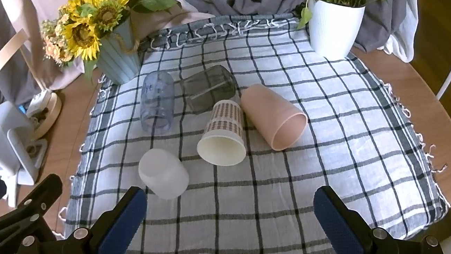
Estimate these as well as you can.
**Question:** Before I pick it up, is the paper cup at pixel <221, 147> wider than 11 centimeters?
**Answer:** no

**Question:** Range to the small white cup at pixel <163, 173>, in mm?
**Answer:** about 281 millimeters

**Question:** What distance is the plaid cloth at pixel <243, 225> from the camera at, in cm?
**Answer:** about 28.0 centimeters

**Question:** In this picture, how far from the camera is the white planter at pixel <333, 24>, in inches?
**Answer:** about 15.3 inches

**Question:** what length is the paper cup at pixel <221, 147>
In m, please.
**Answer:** about 0.103 meters

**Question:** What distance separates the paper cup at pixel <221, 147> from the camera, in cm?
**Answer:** about 31.9 centimeters

